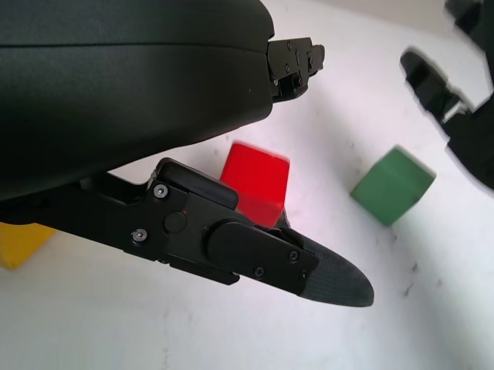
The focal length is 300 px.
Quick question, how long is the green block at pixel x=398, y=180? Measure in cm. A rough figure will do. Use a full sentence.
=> Taking its longest dimension, the green block at pixel x=398, y=180 measures about 6 centimeters.
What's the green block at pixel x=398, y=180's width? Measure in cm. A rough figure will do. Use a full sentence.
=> Side to side, the width of the green block at pixel x=398, y=180 is about 4 centimeters.
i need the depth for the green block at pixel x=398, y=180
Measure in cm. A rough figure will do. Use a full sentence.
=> The camera is separated from the green block at pixel x=398, y=180 by 25 centimeters.
